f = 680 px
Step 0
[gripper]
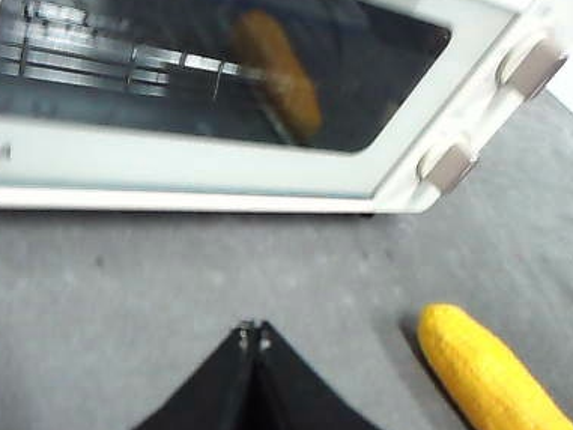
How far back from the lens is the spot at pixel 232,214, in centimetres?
41.6

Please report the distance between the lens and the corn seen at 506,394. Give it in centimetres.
37.4

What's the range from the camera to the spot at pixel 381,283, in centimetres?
44.9

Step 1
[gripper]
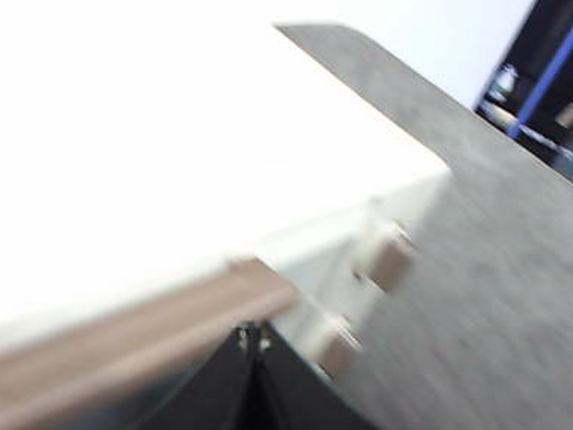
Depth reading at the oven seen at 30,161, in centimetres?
25.3

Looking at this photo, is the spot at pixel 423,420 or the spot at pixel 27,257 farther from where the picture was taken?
spot at pixel 423,420

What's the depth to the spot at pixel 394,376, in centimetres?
53.7

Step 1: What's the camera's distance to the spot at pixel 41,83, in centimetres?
29.5

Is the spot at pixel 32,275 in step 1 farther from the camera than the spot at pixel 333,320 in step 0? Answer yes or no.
no

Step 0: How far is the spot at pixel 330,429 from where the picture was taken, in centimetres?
8.9

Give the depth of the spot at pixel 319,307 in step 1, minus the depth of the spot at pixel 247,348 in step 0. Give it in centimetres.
26.5

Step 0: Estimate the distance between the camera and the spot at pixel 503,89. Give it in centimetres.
40.8

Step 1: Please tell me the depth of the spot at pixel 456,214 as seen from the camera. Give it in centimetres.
77.6

